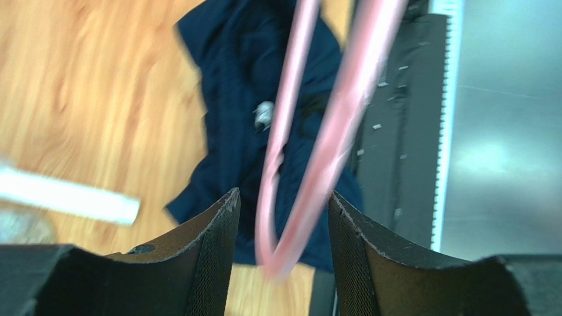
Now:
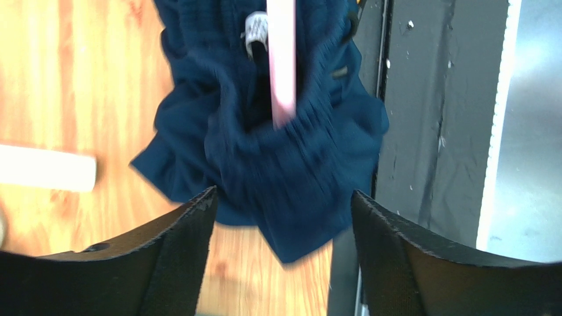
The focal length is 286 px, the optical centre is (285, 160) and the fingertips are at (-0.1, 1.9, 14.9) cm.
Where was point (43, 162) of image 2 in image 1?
[97, 198]
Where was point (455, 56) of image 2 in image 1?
[407, 151]
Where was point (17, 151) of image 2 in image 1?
[80, 188]
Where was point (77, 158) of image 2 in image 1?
[123, 198]
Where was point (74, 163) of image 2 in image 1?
[120, 201]
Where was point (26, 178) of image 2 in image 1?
[83, 210]
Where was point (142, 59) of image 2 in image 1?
[184, 133]
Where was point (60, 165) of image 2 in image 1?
[109, 201]
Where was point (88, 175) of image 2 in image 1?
[131, 212]
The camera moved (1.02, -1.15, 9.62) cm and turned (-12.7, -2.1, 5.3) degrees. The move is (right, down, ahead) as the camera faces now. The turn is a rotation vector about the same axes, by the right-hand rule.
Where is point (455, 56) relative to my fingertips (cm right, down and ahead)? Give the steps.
In image 1: (407, 151)
Lens distortion: small
Corrected for the turn = (407, 151) rotated by (12.7, 2.1, -5.3) degrees = (420, 73)
Shift in x = 420 - 455 = -35 px
Pixels from centre = 420 - 285 = 135 px
Depth = (focal length * move right - pixels from centre * move ahead) / shift = (286 * 1.02 - 135 * 9.62) / (-35) = (291.72 - 1298.7) / (-35) = -1006.98 / (-35) = 28.8 cm
Right of the camera: about 17.3 cm
Down from the camera: about -10.6 cm
Offset = (right, down, depth) - fingertips = (17.3, -10.6, 28.8) - (-0.1, 1.9, 14.9) = (17.4, -12.5, 13.9) cm
Would the fingertips close on that exact spot? no
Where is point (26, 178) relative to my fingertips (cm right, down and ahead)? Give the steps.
In image 1: (83, 210)
Lens distortion: small
Corrected for the turn = (83, 210) rotated by (12.7, 2.1, -5.3) degrees = (105, 163)
Shift in x = 105 - 26 = 79 px
Pixels from centre = 105 - 285 = -180 px
Depth = (focal length * move right - pixels from centre * move ahead) / shift = (286 * 1.02 - (-180) * 9.62) / 79 = (291.72 - (-1731.6)) / 79 = 2023.32 / 79 = 25.6 cm
Right of the camera: about -23.5 cm
Down from the camera: about 1.6 cm
Offset = (right, down, depth) - fingertips = (-23.5, 1.6, 25.6) - (-0.1, 1.9, 14.9) = (-23.4, -0.3, 10.7) cm
Would the fingertips close on that exact spot? no
